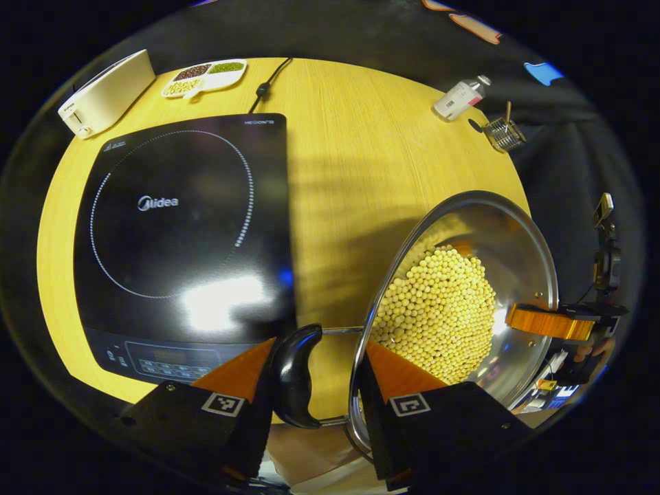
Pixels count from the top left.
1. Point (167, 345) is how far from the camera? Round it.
16 cm from the camera.
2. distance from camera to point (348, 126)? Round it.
Point (348, 126) sits about 29 cm away.
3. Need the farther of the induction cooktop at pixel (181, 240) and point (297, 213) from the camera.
It's point (297, 213).
